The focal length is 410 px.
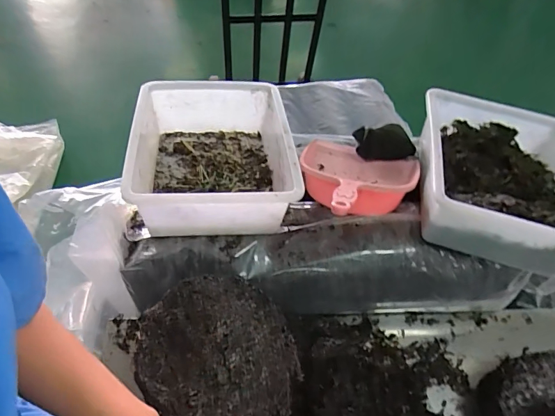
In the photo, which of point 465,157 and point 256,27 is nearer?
point 465,157

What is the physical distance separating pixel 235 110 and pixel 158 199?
35.4cm

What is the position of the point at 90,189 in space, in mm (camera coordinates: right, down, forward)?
(-538, -52, 1144)

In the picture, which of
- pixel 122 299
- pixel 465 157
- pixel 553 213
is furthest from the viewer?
pixel 122 299

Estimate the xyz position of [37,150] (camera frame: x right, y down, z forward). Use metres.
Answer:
(-1.078, -0.257, 1.777)

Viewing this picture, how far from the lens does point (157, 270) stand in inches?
26.49

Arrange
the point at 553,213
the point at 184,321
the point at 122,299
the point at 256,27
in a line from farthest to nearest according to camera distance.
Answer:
the point at 256,27
the point at 122,299
the point at 553,213
the point at 184,321

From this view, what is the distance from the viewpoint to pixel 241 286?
1.866ft

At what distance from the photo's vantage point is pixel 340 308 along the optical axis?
77.0 centimetres

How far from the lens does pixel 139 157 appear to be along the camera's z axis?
775mm

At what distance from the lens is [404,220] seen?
2.446 ft

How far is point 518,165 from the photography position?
802mm

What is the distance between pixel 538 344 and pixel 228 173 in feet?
2.174

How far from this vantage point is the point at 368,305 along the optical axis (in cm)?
76.3

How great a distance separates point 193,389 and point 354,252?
36.1 cm

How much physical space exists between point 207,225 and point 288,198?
14.3 cm

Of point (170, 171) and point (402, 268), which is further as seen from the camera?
point (170, 171)

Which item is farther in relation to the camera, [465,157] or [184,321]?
[465,157]

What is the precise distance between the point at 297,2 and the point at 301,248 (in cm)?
180.8

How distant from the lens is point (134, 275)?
671mm

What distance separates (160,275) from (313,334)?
0.293m

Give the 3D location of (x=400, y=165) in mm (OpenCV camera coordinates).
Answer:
(239, -83, 837)

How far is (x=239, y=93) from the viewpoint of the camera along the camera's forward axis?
0.854 meters
